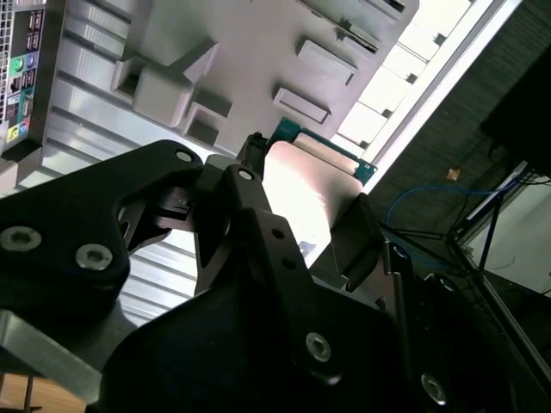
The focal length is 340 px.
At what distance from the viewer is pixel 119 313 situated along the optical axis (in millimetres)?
69

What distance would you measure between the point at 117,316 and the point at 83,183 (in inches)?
1.31

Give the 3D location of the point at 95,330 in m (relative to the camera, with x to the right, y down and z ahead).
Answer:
(-0.034, 0.024, 0.064)

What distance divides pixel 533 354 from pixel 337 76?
1047 mm

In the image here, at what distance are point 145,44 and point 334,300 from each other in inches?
12.22

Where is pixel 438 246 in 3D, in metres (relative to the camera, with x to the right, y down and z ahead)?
(0.695, 0.181, 1.435)

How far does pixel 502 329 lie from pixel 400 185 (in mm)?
580

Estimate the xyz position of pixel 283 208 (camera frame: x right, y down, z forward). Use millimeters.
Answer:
(4, 2, 156)

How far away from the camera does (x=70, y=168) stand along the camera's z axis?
0.394 metres

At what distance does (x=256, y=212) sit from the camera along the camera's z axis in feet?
0.308

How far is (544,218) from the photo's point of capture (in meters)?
1.251

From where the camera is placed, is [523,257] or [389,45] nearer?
[389,45]

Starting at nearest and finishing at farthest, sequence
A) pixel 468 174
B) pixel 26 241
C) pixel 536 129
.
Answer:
pixel 26 241
pixel 536 129
pixel 468 174

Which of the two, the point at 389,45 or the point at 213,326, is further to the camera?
the point at 389,45

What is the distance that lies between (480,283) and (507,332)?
6.68 inches

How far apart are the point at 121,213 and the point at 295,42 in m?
0.276

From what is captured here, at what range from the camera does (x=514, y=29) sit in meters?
1.026

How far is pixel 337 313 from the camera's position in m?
0.084

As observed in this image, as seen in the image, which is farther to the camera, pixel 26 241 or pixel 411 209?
pixel 411 209

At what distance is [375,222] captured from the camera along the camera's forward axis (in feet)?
0.461

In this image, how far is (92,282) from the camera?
0.203 ft

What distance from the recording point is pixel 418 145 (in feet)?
4.035

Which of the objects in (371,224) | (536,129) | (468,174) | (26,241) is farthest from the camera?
(468,174)
